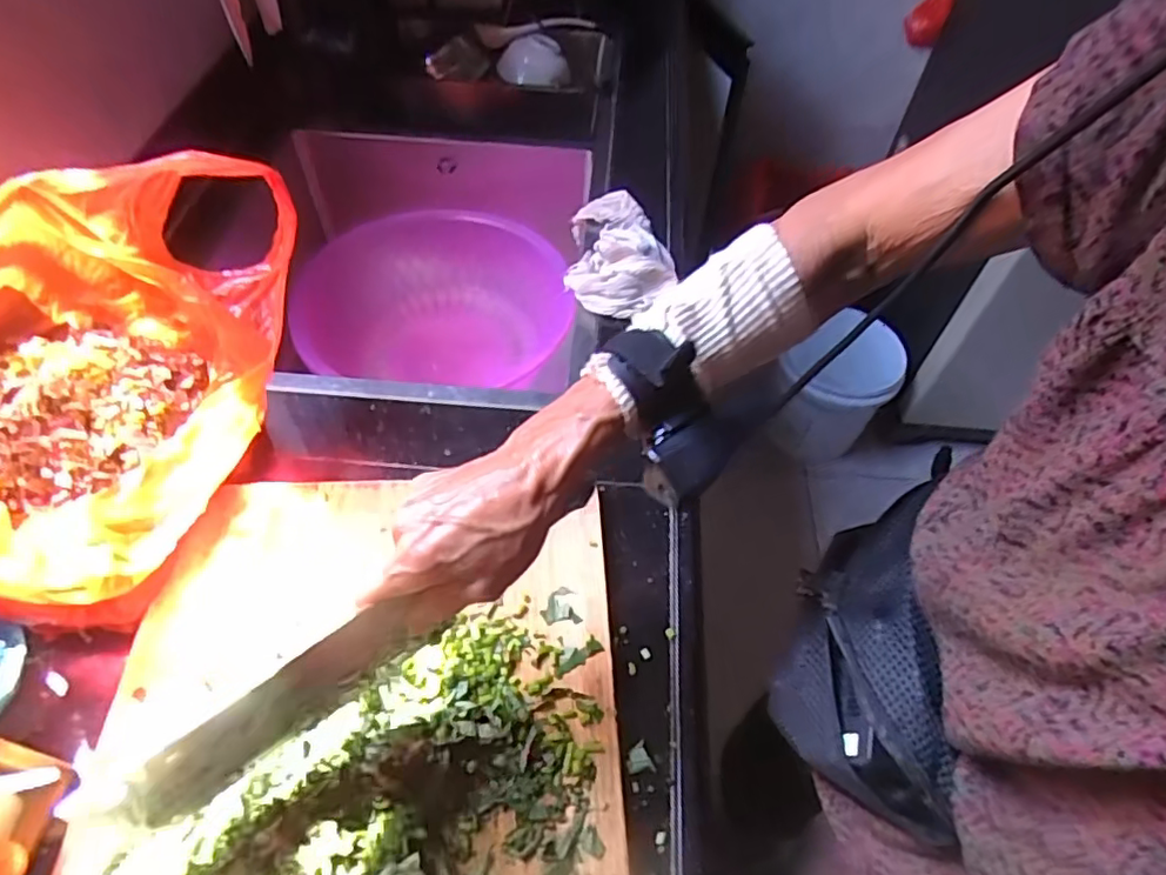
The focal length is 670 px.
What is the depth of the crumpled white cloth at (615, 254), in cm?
74.4
